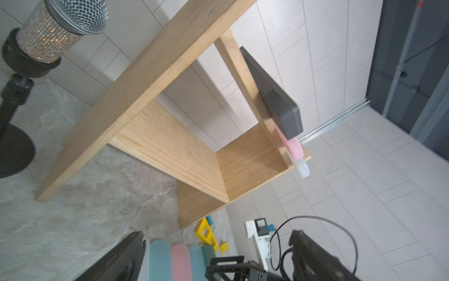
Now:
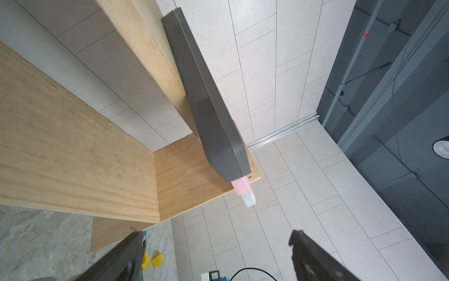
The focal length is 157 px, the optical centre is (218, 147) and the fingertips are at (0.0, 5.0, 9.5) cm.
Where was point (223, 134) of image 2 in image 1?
[286, 103]
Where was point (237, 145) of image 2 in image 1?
[294, 107]
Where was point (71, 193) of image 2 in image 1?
[182, 170]
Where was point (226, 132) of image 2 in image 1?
[286, 102]
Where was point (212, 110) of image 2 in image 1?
[277, 93]
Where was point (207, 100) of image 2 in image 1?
[272, 90]
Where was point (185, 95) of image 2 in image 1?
[258, 91]
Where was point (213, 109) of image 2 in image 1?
[277, 93]
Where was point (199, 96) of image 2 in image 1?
[267, 89]
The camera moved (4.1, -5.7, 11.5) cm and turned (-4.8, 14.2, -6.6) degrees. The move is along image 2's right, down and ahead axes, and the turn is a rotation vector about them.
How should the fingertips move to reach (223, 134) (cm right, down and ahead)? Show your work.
Same point in image 1: (286, 103)
Lens distortion: small, but non-square pixels can throw off triangulation
Depth by eye ~ 10.8 cm
Right of the camera = (x - centre x) * depth / focal length = (223 - 218) * 10.8 / 157 = 0.3 cm
Down from the camera = (y - centre y) * depth / focal length = (134 - 147) * 10.8 / 157 = -0.9 cm
From the fingertips = (right, down, depth) - fingertips = (0.3, -0.9, 10.8) - (0.0, 5.0, 9.5) = (0.3, -5.9, 1.3) cm
Between the fingers? no
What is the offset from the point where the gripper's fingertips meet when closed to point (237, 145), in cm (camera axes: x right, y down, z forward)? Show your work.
Same point in image 1: (294, 107)
Lens distortion: small, but non-square pixels can throw off triangulation
Depth by eye ~ 10.8 cm
Right of the camera = (x - centre x) * depth / focal length = (237 - 218) * 10.8 / 157 = 1.3 cm
Down from the camera = (y - centre y) * depth / focal length = (145 - 147) * 10.8 / 157 = -0.1 cm
From the fingertips = (right, down, depth) - fingertips = (1.3, -0.1, 10.8) - (0.0, 5.0, 9.5) = (1.3, -5.1, 1.3) cm
Between the fingers? no
